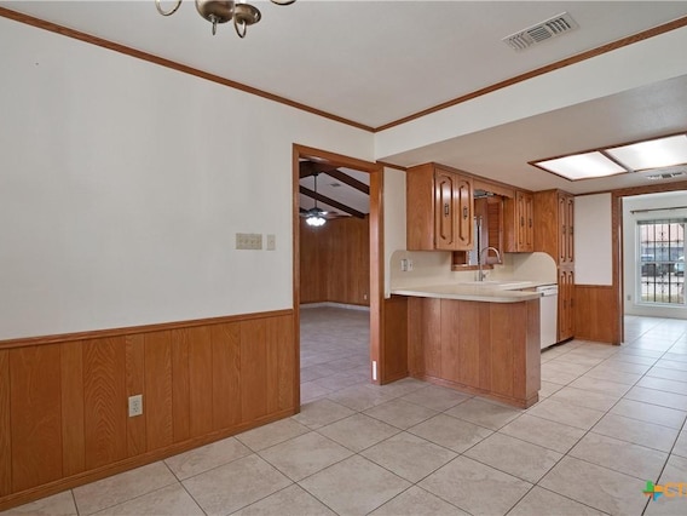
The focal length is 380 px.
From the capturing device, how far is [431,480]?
2.13 metres

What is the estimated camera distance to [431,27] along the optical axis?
2.08m

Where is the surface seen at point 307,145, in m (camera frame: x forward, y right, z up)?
(3.21, -0.30, 0.95)

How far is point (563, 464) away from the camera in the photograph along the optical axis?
2239 millimetres

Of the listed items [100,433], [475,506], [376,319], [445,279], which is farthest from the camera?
[445,279]

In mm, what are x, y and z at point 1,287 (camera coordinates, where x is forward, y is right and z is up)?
(1978, -1728, -151)

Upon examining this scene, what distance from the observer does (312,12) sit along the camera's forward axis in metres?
1.98

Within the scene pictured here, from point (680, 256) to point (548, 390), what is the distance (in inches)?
249

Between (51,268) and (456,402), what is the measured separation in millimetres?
3096

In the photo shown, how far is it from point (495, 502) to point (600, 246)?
490 centimetres

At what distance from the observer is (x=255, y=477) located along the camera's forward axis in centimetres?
221

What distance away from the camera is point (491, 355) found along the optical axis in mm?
3359

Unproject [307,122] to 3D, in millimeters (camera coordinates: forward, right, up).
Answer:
(3210, -298, 1145)

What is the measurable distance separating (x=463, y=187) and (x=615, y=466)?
293 cm

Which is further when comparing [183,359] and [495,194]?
[495,194]

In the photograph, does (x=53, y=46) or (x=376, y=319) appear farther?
(x=376, y=319)

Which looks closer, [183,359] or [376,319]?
[183,359]

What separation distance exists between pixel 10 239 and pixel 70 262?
28cm

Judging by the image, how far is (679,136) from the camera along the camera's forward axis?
9.87 feet

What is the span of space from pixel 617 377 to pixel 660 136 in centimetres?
242

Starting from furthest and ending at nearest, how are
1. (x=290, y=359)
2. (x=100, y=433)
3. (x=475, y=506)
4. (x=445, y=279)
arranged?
(x=445, y=279) > (x=290, y=359) > (x=100, y=433) > (x=475, y=506)

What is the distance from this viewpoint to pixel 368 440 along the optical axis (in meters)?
2.63

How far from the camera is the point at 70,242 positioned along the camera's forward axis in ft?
7.09
